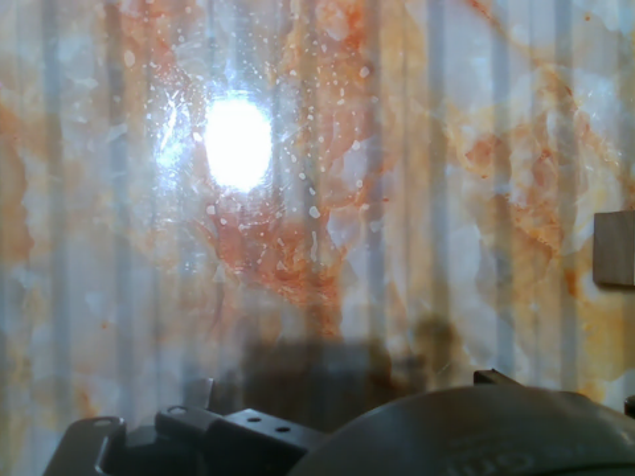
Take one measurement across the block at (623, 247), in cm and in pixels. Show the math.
Real size ≈ 4.8 cm
Endpoints: (623, 212), (623, 284)
Apparent size = 284 − 212 = 72 px
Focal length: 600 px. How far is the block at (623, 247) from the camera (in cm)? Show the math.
Distance = focal length × real size / apparent size = 600 × 4.8 / 72 = 40.0 cm
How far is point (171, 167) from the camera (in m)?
0.43
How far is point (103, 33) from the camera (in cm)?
42.6
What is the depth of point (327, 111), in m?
0.43
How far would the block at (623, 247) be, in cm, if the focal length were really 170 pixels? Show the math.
Distance = focal length × real size / apparent size = 170 × 4.8 / 72 = 11.3 cm
